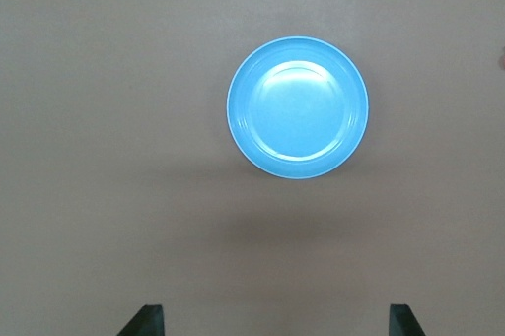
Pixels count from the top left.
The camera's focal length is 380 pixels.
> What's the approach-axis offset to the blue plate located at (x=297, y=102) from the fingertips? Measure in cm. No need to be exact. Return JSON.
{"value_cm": 39}
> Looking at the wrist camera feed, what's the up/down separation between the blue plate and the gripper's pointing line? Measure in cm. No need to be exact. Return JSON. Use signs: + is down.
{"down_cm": -12}
